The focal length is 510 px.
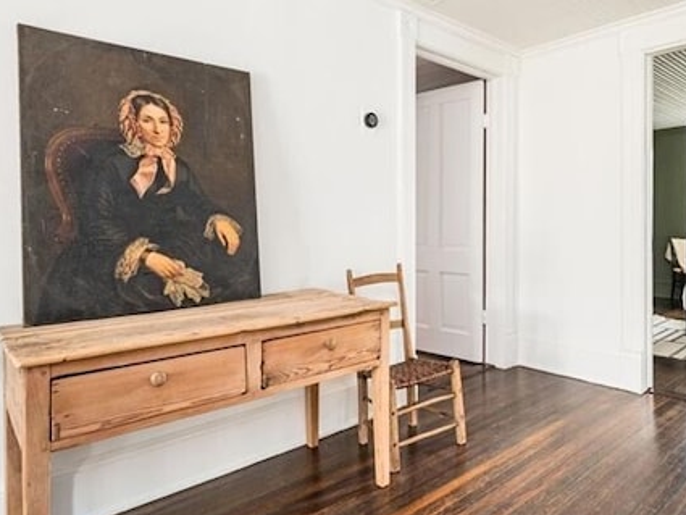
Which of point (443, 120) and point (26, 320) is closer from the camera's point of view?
point (26, 320)

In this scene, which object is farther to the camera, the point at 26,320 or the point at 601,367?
the point at 601,367

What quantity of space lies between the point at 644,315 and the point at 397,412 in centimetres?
201

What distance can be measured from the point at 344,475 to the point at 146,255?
1.30 metres

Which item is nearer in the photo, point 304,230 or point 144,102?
point 144,102

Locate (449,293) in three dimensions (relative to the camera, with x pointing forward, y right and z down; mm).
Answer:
(4181, 901, 294)

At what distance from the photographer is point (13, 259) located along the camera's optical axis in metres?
1.99

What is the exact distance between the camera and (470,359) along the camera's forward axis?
4.07 meters

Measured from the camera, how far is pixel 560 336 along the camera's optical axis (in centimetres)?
374

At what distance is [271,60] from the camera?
101 inches

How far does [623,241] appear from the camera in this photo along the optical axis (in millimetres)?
3313

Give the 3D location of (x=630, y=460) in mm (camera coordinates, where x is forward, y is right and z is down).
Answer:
(2348, 1388, 982)

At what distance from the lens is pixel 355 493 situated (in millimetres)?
2234

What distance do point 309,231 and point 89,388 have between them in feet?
4.49

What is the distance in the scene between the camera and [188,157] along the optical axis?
2257mm

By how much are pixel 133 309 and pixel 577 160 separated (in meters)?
3.09

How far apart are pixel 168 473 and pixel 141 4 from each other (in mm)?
1988

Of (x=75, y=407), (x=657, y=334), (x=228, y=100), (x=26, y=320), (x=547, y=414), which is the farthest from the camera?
(x=657, y=334)

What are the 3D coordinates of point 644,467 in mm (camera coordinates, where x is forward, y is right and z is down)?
(2277, 1419, 986)

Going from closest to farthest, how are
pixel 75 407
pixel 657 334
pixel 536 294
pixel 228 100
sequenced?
1. pixel 75 407
2. pixel 228 100
3. pixel 536 294
4. pixel 657 334

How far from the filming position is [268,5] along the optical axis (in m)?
2.54

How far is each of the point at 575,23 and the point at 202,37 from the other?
2515 mm

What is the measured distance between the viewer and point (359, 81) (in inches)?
114
